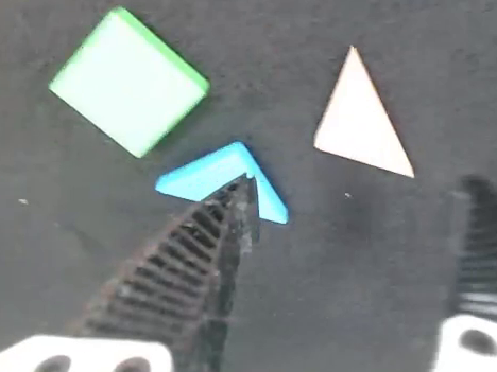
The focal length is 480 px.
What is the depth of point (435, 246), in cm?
18.6
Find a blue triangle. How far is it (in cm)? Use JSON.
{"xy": [192, 181], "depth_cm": 16.7}
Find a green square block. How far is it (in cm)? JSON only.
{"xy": [129, 84], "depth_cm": 15.1}
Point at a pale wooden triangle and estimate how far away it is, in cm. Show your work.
Location: (356, 130)
Edge pixels: (314, 143), (384, 110)
Apparent span = √((384 - 314)² + (143 - 110)²) = 77 px
Real span ≈ 2.7 cm
Distance = focal length × real span / apparent span = 480 × 2.7 / 77 = 16.8 cm
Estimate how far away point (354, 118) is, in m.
0.158
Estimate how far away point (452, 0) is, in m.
0.143
